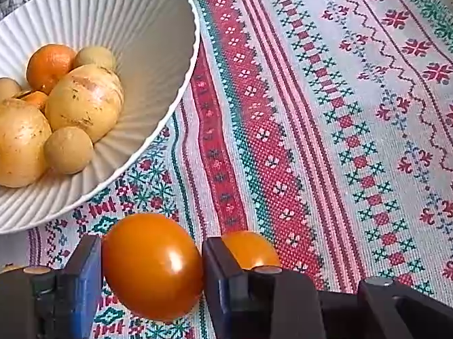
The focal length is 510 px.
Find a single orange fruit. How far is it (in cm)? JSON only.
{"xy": [152, 266], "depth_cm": 12.8}
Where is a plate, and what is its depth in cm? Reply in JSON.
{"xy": [140, 10], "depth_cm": 33.1}
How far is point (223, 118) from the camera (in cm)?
27.9
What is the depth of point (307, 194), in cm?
23.3
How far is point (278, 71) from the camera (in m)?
0.282
